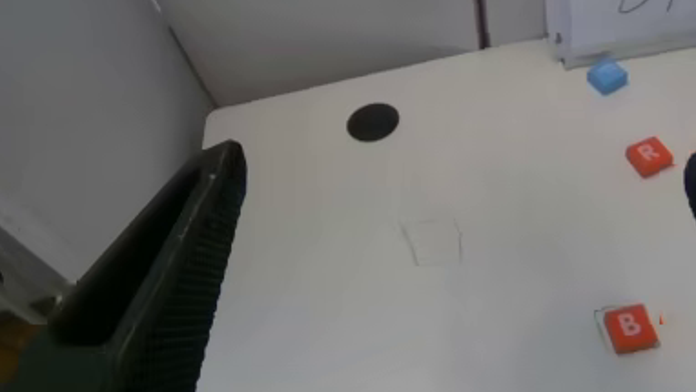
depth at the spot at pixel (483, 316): 48.0 centimeters
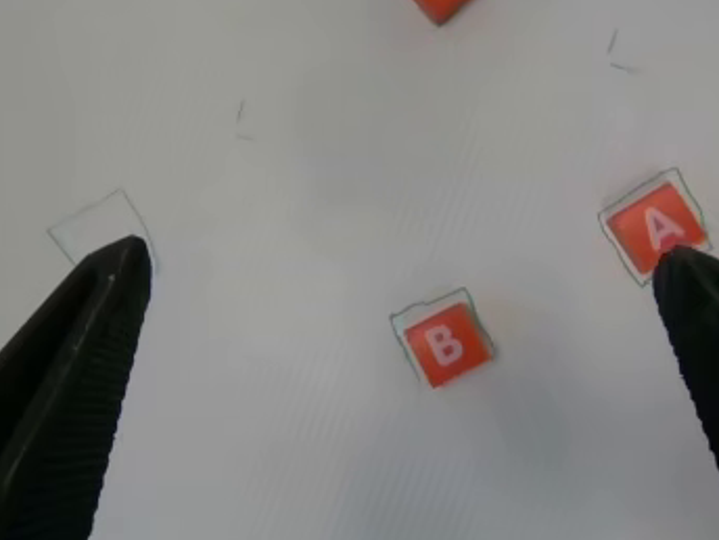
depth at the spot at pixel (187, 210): 34.9 centimeters
